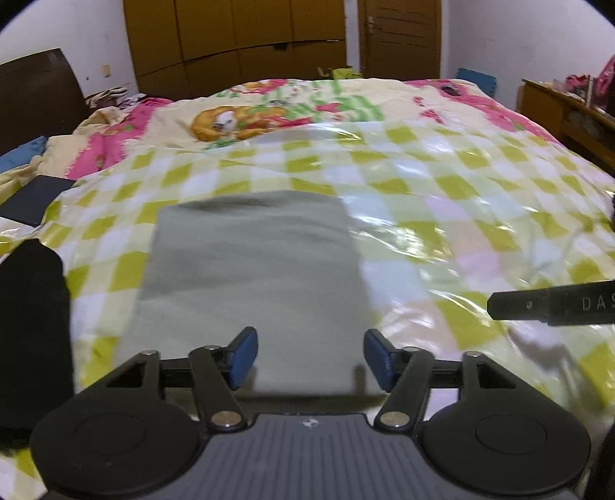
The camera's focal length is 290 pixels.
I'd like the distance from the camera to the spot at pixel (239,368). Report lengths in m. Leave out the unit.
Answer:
0.105
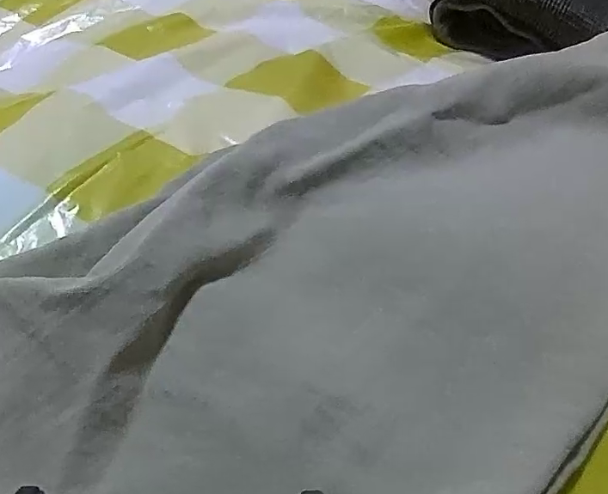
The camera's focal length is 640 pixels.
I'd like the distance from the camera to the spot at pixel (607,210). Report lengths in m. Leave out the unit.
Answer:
0.233
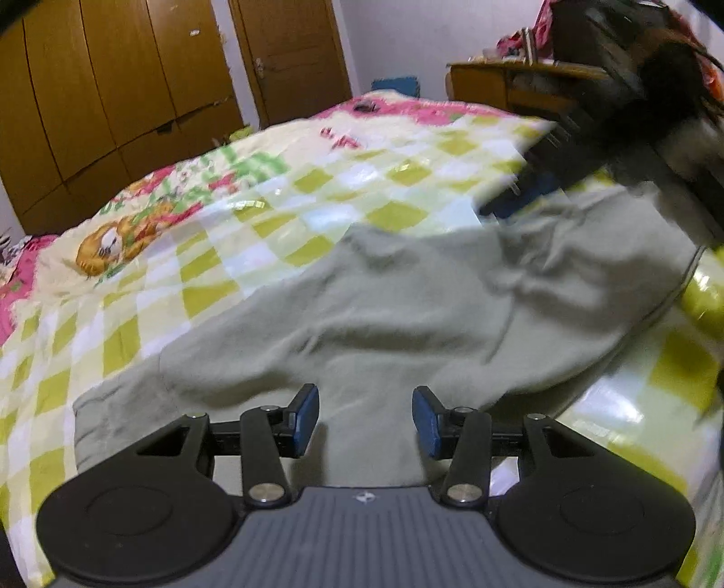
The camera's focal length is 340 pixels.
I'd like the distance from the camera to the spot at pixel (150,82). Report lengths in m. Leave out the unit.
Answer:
1.365
